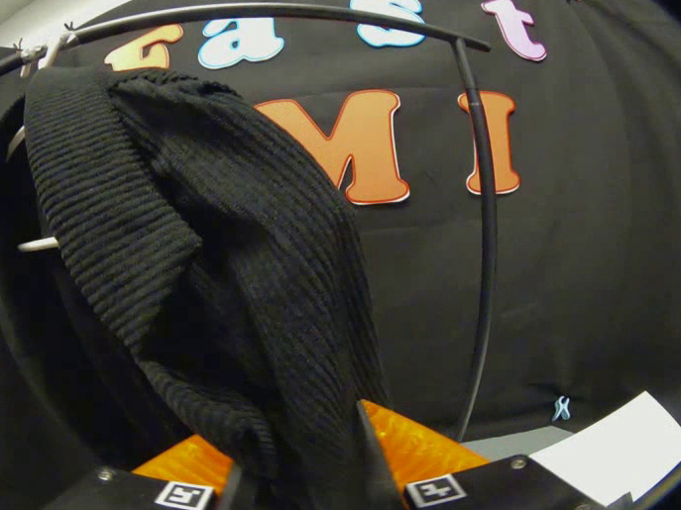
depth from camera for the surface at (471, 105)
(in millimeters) Roughly 302 mm
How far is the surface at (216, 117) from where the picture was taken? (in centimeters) Roughly 9.5 cm
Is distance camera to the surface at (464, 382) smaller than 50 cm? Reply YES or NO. NO
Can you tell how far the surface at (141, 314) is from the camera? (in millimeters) Roughly 80 mm
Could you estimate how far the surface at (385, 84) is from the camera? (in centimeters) Roughly 68.3 cm
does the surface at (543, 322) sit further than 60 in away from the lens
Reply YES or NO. NO
